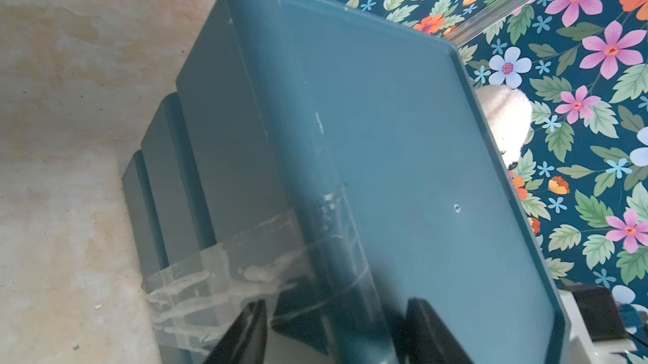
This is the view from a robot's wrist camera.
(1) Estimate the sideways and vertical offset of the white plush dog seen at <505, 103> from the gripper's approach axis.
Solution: right 23.9 centimeters, then down 4.2 centimeters
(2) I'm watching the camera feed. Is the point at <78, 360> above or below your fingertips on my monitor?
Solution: below
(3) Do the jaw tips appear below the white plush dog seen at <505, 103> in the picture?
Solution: yes
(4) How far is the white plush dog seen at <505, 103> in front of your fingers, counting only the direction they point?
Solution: 34.1 centimeters
